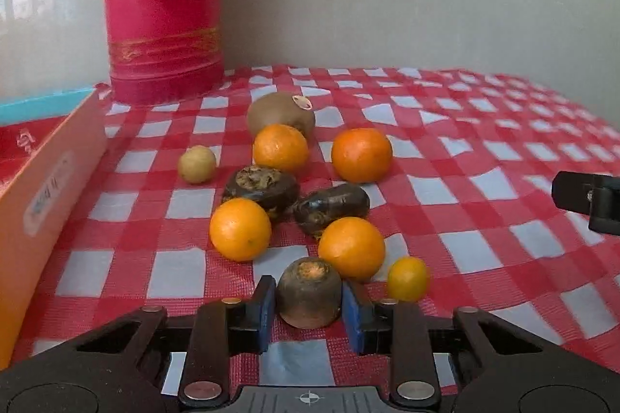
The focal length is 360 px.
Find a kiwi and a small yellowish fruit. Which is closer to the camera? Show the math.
Kiwi: at (278, 107), depth ≈ 26.9 cm
Small yellowish fruit: at (197, 162), depth ≈ 23.2 cm
Depths: 23.2 < 26.9
Answer: small yellowish fruit
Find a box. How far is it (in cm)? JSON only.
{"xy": [6, 173], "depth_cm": 23.9}
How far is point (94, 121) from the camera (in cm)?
25.0
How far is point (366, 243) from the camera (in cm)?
16.1
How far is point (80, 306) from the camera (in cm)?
14.9
